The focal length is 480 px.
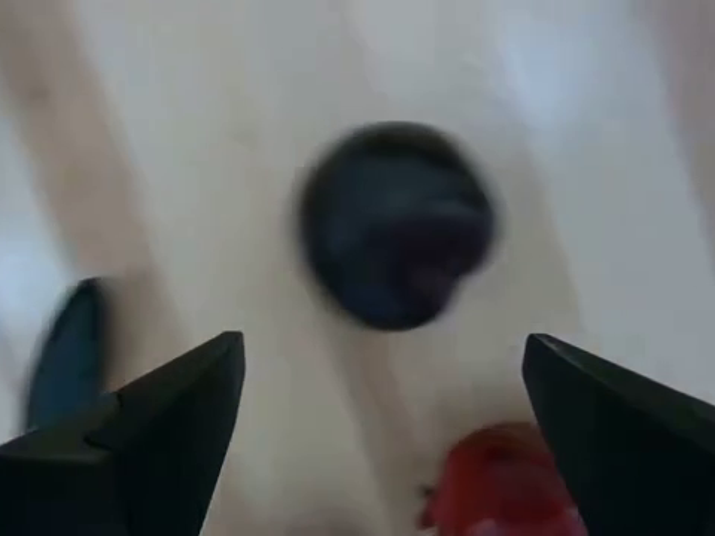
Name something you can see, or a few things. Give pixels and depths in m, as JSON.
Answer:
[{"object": "red fruit", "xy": [504, 477], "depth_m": 0.138}, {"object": "dark fruit", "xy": [401, 224], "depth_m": 0.123}]

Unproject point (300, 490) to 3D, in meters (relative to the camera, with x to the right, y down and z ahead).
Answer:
(-0.022, 0.084, 0.181)

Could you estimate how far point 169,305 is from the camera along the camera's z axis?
178 millimetres

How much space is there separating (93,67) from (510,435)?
0.634 feet

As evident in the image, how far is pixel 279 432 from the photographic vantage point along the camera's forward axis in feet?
0.587

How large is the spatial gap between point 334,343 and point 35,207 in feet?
0.409

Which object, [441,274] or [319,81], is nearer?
[441,274]

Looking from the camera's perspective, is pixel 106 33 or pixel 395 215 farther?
pixel 106 33

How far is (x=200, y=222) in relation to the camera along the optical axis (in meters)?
0.173

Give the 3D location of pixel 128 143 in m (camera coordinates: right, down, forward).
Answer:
(-0.083, -0.045, 0.172)

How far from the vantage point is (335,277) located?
12.9 cm

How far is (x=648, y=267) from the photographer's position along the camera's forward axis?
0.160m

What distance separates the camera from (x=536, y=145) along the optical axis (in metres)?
0.159

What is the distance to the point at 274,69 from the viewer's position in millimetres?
164

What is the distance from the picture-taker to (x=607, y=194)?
15.8 centimetres

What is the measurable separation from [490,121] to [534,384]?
0.302 ft

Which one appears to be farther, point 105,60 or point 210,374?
point 105,60

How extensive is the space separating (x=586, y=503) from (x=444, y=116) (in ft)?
0.390
